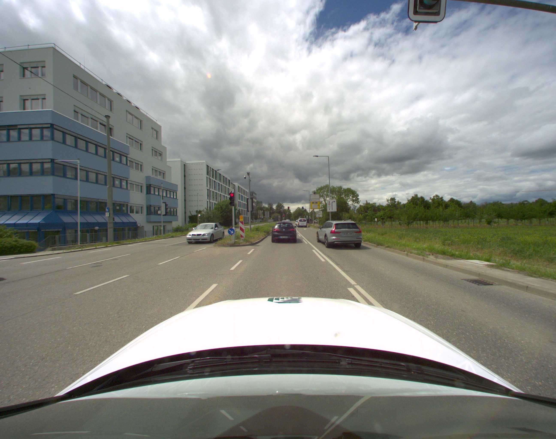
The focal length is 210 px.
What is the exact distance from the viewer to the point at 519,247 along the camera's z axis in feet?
40.7

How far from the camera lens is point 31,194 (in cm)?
2182

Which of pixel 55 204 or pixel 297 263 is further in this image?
pixel 55 204

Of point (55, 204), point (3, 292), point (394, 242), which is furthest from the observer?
point (55, 204)

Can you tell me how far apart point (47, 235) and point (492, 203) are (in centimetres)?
6704

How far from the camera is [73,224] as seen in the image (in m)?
22.6

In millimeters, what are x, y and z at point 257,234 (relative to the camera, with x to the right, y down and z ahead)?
(-2042, 1338, 17585)

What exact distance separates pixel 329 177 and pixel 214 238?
60.4 feet

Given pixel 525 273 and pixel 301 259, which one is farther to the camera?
pixel 301 259

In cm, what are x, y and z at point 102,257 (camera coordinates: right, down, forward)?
(-849, 183, 986)

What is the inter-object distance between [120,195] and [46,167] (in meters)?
8.71

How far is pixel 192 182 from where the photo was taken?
60.0 meters

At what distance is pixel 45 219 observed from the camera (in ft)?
68.8

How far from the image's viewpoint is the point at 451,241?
15.7 metres

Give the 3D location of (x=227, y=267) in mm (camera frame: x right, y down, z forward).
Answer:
(-1801, 1605, 6850)

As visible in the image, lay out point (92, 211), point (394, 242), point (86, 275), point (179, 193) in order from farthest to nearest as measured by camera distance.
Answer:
1. point (179, 193)
2. point (92, 211)
3. point (394, 242)
4. point (86, 275)

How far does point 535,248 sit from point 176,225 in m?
62.9

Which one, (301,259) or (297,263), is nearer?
(297,263)

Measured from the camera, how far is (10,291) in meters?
4.98

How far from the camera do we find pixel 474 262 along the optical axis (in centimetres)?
632

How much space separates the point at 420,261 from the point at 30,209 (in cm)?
3889

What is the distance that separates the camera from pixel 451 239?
51.6ft

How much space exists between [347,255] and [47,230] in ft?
94.6
